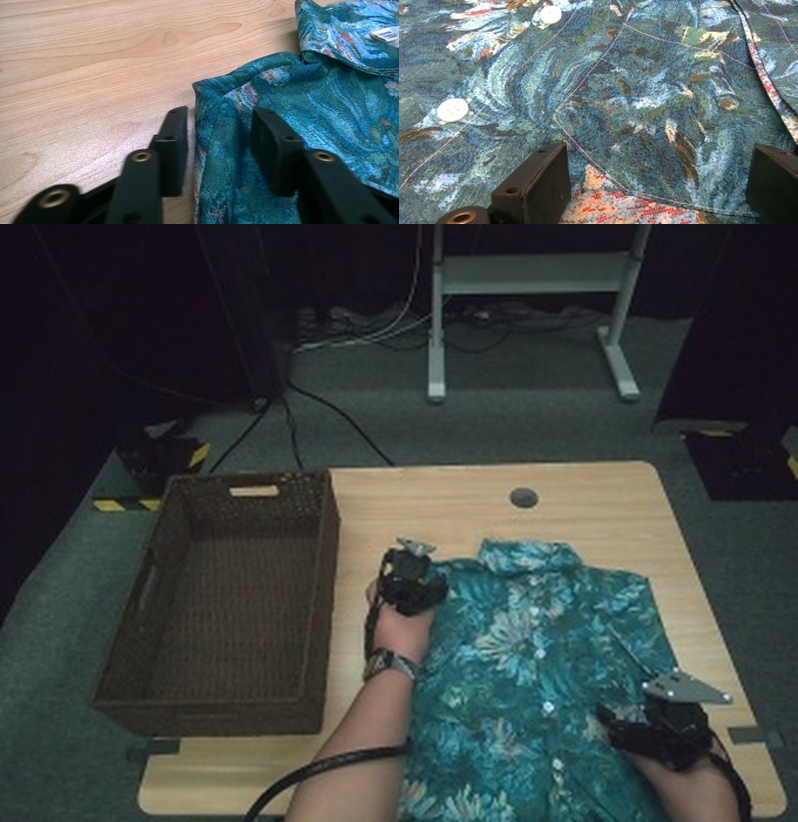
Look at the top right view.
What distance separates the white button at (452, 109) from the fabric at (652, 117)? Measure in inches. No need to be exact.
~5 inches

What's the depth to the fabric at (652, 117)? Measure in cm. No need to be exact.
~14 centimeters

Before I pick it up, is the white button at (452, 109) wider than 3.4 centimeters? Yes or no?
no

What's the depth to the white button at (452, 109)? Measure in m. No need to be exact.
~0.15 meters

